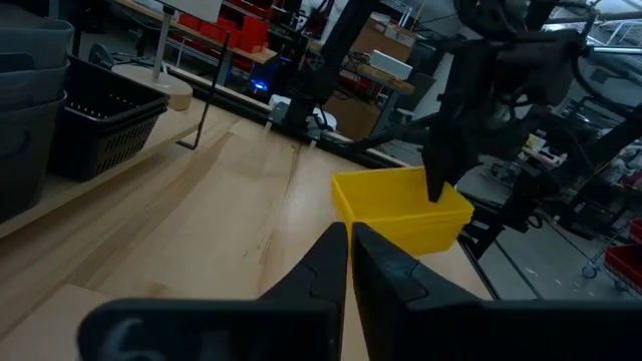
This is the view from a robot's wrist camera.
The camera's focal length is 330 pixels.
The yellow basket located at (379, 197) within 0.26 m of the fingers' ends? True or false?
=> false
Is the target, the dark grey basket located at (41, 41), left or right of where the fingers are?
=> left
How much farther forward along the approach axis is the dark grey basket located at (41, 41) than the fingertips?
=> approximately 0.097 m
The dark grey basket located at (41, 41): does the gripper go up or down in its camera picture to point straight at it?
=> up
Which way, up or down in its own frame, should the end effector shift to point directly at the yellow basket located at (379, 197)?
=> down
